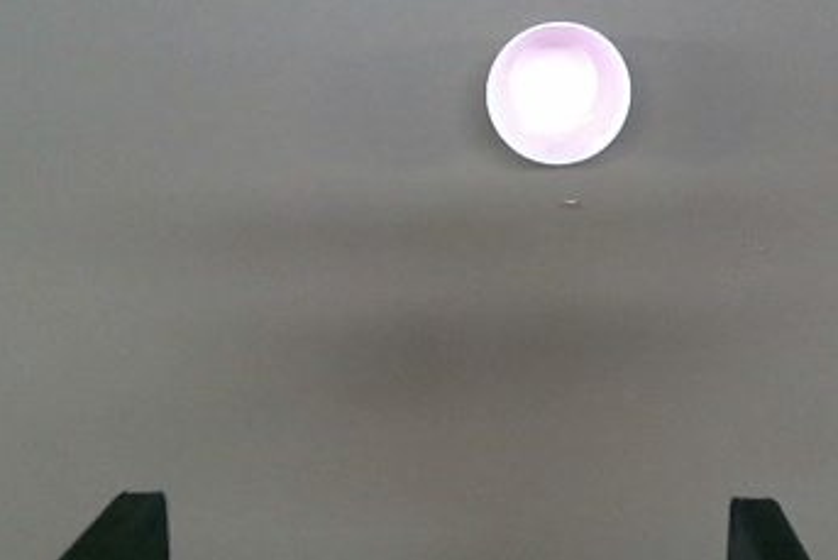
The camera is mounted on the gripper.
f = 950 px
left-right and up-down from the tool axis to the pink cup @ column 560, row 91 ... right: 38 millimetres and up: 67 millimetres
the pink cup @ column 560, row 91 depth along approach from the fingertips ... 420 millimetres
